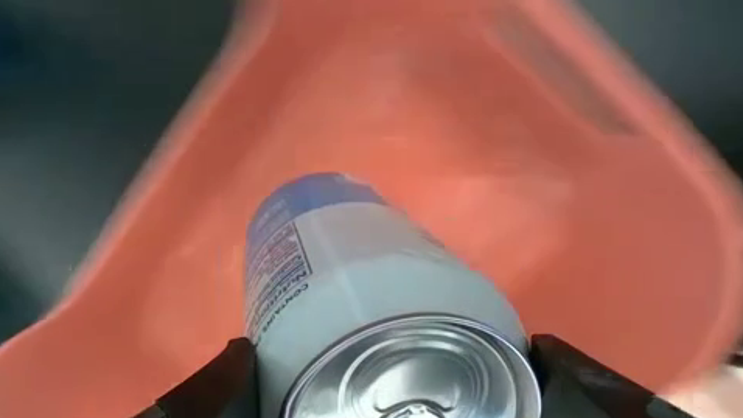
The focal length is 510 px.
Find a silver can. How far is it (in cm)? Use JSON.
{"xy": [401, 400], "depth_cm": 9.5}
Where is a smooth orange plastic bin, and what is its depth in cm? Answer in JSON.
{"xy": [463, 98], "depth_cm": 24.5}
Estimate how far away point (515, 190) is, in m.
0.26
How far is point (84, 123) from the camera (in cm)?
29.2
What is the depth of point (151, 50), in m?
0.27
